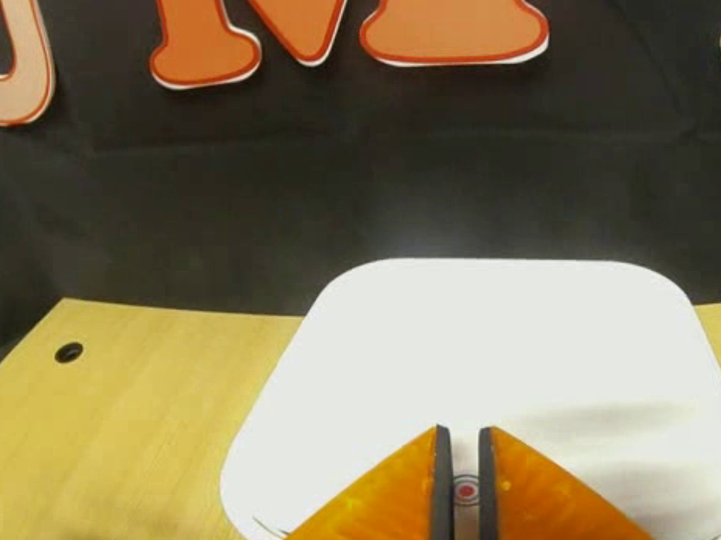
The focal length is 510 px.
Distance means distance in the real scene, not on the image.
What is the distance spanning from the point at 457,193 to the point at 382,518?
41.1 centimetres

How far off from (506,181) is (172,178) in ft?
1.216

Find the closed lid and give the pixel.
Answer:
(513, 347)

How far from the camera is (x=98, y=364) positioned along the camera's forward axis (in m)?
0.708

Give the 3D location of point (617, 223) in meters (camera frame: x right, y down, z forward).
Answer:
(0.262, -0.051, 0.459)

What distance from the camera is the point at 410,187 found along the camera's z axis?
478 mm

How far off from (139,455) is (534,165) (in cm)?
59.4

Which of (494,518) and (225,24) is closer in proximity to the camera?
(494,518)

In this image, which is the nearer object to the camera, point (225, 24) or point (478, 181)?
point (225, 24)

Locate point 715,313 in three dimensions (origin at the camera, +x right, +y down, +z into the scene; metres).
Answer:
(0.467, 0.079, 0.539)

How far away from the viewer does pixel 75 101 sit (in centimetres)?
47.1

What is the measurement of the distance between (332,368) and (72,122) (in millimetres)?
488

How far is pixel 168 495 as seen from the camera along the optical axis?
48.3cm

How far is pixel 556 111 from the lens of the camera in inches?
14.83

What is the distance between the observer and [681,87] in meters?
0.326

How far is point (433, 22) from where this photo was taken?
0.333 metres

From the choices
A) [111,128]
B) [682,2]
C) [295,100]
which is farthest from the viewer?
[111,128]

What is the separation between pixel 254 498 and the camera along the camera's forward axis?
15.9 centimetres
